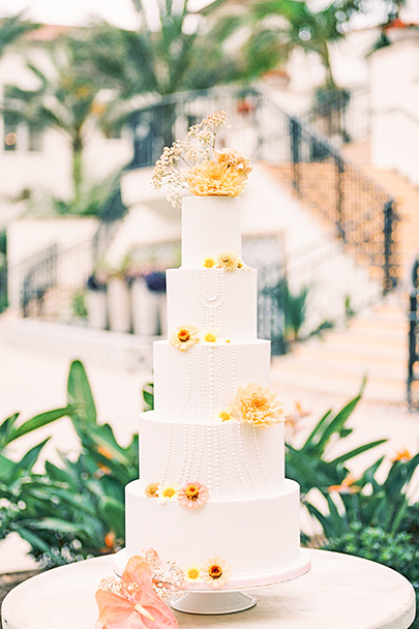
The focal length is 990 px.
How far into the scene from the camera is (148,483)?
9.36 ft

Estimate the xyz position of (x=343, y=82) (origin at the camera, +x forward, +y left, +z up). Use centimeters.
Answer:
(3106, -419, 723)

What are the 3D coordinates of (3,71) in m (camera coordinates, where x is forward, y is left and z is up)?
(34.45, 7.13, 8.40)

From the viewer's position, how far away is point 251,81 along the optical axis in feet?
84.2

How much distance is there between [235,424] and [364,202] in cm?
1512

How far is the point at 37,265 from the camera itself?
25.8m

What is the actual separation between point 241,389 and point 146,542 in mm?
507

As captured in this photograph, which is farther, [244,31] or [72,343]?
[244,31]

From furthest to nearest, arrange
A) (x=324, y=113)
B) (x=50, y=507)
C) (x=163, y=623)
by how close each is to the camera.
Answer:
1. (x=324, y=113)
2. (x=50, y=507)
3. (x=163, y=623)

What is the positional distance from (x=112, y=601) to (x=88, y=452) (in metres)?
1.84

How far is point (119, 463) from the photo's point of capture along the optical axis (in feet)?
14.0

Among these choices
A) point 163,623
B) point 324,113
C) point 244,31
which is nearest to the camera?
point 163,623

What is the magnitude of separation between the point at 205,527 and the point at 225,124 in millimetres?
1183

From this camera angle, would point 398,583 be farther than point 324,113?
No

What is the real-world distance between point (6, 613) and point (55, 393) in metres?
11.2

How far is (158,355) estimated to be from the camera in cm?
294

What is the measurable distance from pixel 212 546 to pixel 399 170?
653 inches

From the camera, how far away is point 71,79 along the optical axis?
2954 cm

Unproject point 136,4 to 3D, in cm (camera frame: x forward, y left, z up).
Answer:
(2335, 172, 727)

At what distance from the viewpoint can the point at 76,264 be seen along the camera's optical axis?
28170 millimetres

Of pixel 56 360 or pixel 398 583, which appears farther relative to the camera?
pixel 56 360

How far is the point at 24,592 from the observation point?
2.87 meters

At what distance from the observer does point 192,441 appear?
2.79 metres
